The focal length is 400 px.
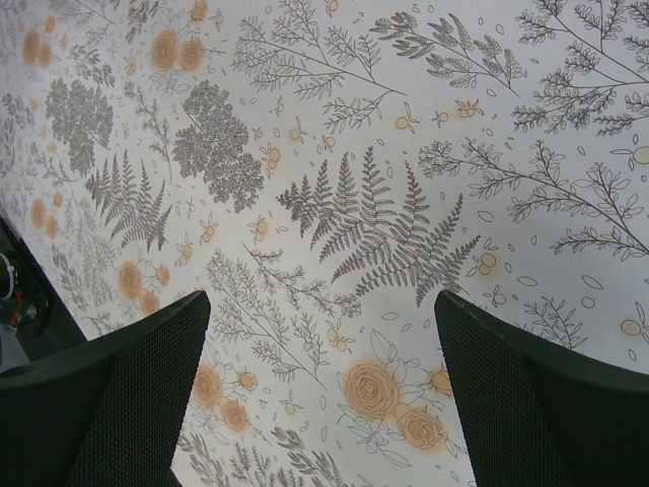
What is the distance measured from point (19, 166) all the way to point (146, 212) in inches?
11.50

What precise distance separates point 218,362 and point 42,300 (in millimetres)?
319

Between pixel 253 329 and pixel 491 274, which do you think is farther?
pixel 253 329

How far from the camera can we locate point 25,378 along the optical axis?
6.9 centimetres

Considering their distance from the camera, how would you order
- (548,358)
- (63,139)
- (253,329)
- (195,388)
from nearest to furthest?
(548,358)
(253,329)
(195,388)
(63,139)

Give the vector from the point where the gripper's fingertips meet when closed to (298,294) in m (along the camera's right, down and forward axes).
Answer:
(-0.019, 0.018, 0.166)

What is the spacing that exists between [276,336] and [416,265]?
13.3 cm

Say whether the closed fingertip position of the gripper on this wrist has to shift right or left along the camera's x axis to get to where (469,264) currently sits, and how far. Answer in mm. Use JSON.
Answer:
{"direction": "right", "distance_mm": 91}

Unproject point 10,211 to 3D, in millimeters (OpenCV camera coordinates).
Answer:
(-455, -53, 570)

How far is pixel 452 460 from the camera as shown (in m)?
0.257

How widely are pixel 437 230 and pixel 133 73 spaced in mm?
358

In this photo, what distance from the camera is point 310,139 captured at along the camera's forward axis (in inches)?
12.01

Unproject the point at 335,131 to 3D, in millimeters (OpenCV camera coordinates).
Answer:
(8, -86, 294)

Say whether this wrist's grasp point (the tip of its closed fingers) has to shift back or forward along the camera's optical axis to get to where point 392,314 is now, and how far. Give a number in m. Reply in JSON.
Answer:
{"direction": "forward", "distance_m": 0.126}

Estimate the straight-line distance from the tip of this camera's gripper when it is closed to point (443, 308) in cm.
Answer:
4.4

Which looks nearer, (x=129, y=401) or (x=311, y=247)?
(x=129, y=401)

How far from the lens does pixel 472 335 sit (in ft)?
0.372

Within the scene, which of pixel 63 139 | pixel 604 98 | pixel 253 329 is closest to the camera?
pixel 604 98

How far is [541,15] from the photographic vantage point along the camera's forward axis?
0.224 metres

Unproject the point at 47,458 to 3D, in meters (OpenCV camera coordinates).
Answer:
(-0.046, 0.035, 0.065)

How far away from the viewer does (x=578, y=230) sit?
218mm

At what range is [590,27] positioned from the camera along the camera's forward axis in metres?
0.212

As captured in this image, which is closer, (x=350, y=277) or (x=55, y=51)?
(x=350, y=277)

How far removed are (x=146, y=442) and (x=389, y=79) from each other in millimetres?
254

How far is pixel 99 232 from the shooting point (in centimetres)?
45.4

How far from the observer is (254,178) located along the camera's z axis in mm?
335

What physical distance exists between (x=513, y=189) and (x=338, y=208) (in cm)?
11.8
